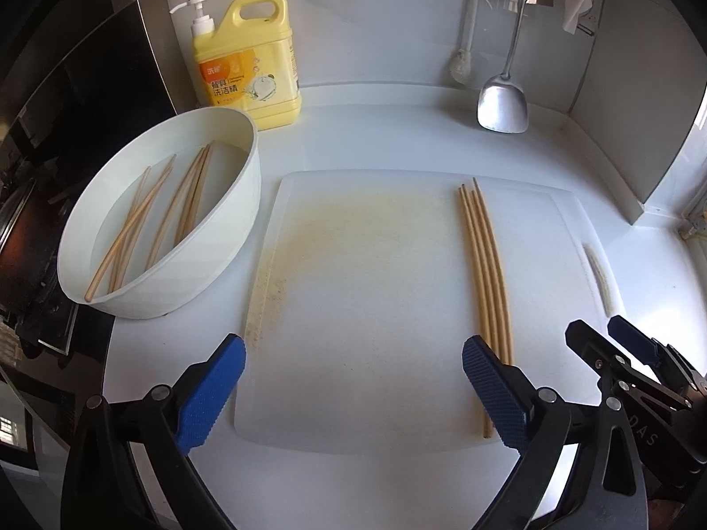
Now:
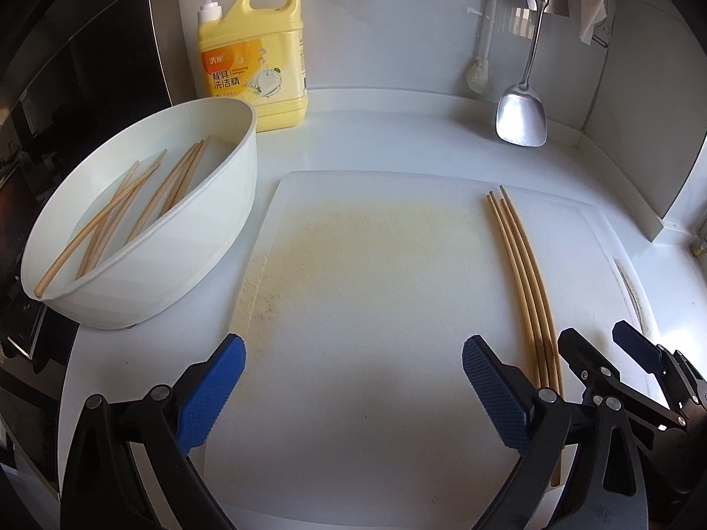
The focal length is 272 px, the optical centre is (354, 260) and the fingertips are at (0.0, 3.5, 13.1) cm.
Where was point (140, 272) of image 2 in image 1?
[176, 271]
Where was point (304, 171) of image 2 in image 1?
[302, 171]
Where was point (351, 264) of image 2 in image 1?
[342, 254]
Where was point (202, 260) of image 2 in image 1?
[224, 255]
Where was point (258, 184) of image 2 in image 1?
[262, 186]
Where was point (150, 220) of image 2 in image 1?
[173, 222]
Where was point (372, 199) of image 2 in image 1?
[360, 195]
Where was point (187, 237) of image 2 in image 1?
[213, 241]
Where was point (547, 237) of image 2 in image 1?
[514, 224]
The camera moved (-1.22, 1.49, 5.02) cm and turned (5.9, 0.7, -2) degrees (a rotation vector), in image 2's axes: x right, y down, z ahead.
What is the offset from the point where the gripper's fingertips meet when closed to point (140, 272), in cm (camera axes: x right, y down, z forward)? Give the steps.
Same point in image 1: (176, 271)
Lens distortion: too large to triangulate
Estimated depth ≈ 12.2 cm
Right of the camera ≈ -12.5 cm
Down from the camera ≈ 0.7 cm
Offset = (right, down, depth) - fingertips = (-12.5, 0.7, 12.2) - (0.0, 3.5, 13.1) = (-12.5, -2.8, -0.9) cm
Between the fingers? no
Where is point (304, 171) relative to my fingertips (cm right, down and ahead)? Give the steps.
Same point in image 1: (302, 171)
Lens distortion: small
Without the rotation = (302, 171) rotated by (-5.9, -0.7, 2) degrees = (303, 199)
Shift in y = 199 - 171 = 28 px
Pixels from centre = 199 - 260 = -61 px
Depth = (focal length * move down - pixels from centre * move ahead) / shift = (272 * 1.49 - (-61) * 5.02) / 28 = (405.28 - (-306.22)) / 28 = 711.5 / 28 = 25.4 cm
Right of the camera ≈ -4.9 cm
Down from the camera ≈ -8.7 cm
Offset = (right, down, depth) - fingertips = (-4.9, -8.7, 25.4) - (0.0, 3.5, 13.1) = (-4.9, -12.2, 12.3) cm
Between the fingers? no
